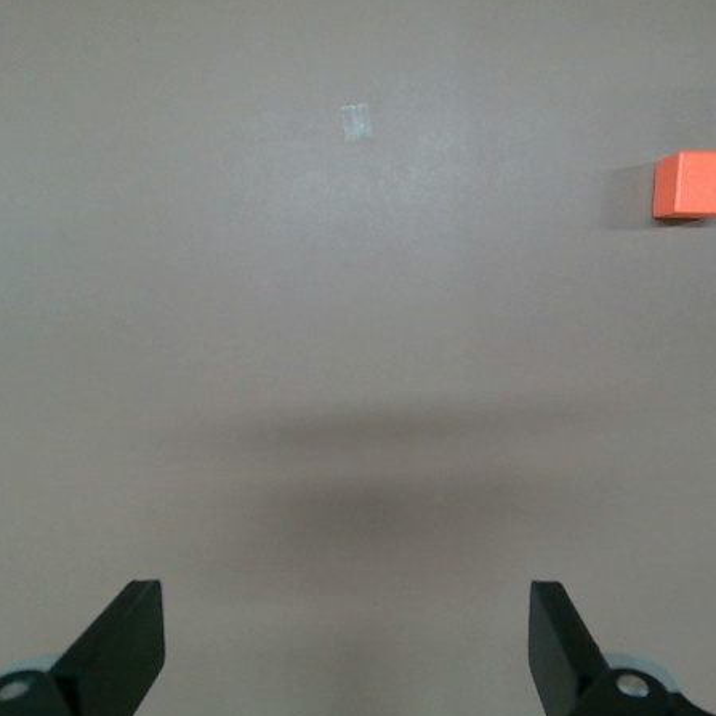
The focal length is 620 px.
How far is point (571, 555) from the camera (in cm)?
59.7
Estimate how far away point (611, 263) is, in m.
0.559
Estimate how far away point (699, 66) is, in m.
0.535
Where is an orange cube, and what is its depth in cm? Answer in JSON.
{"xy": [697, 180], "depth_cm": 50.6}
